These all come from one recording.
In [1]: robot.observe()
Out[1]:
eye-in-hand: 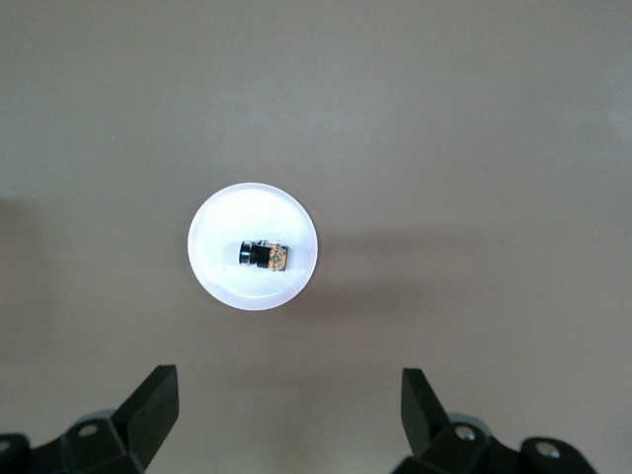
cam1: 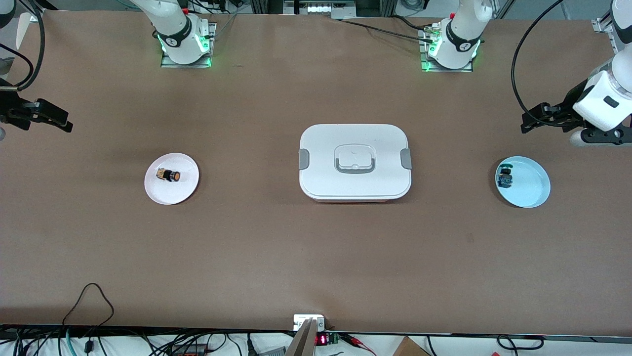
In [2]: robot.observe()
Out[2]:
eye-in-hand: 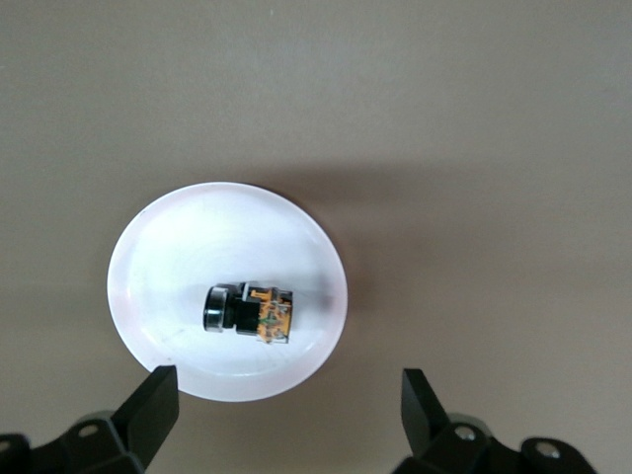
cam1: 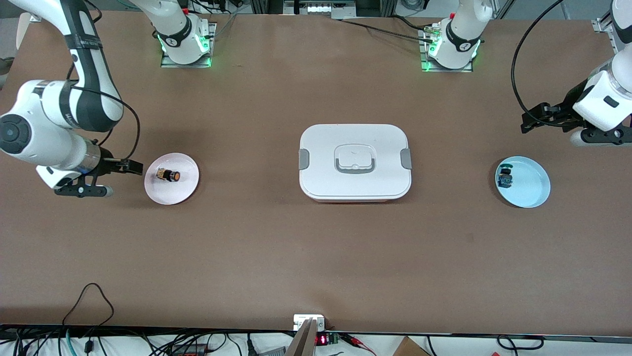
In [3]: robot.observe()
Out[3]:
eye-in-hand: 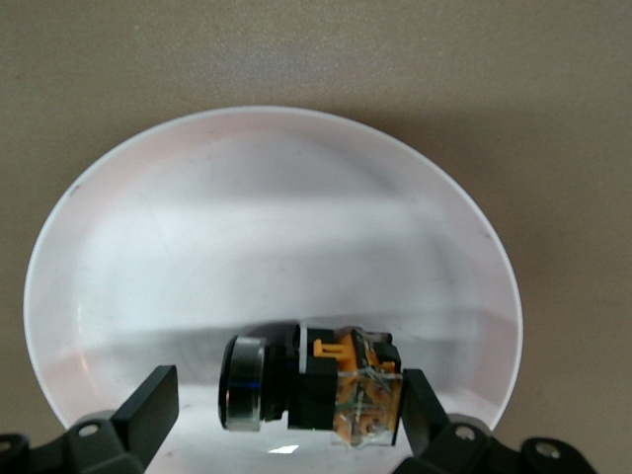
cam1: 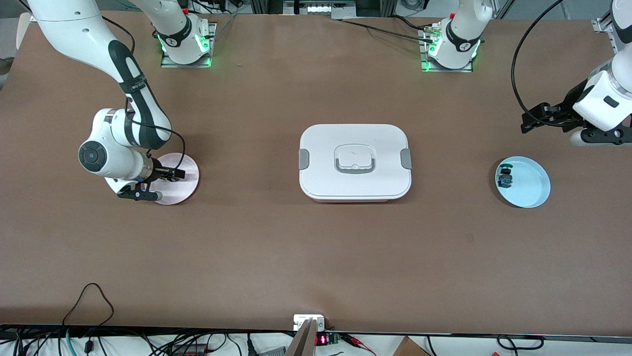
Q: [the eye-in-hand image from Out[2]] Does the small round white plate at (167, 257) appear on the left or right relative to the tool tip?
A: Left.
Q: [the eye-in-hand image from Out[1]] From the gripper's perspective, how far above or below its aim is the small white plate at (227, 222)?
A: 1.5 inches up.
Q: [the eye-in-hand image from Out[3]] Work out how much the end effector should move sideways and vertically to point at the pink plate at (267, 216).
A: 0.3 inches to the left, then 2.7 inches up.
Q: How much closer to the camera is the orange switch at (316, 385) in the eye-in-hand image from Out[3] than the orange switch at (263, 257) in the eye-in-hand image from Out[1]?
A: 15.8 inches.
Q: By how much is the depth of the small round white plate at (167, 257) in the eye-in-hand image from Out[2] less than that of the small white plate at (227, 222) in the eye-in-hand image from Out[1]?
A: 10.0 inches.
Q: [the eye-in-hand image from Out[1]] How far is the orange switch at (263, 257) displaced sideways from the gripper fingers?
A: 2.5 inches to the left.
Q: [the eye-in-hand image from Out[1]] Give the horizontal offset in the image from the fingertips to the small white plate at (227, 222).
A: 4.6 inches to the left.
